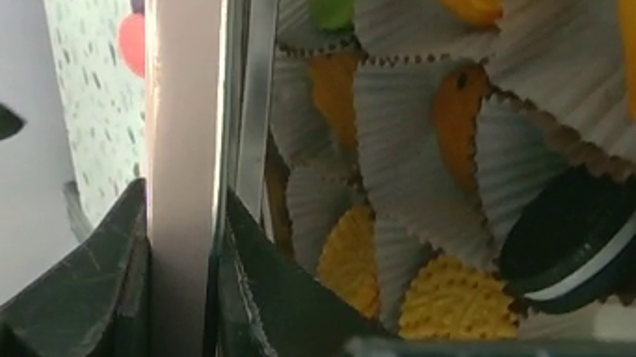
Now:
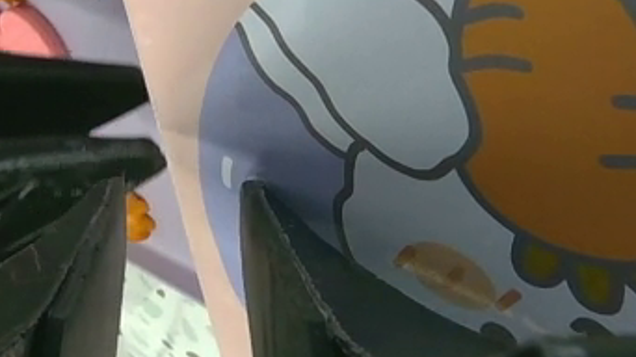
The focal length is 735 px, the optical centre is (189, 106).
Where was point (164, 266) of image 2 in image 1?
hidden
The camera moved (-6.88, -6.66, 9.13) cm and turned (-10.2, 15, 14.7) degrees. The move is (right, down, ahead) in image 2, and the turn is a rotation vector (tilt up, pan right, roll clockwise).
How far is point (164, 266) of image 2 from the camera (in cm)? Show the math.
In image 1: hidden, so can't triangulate
Depth ~ 38.7 cm
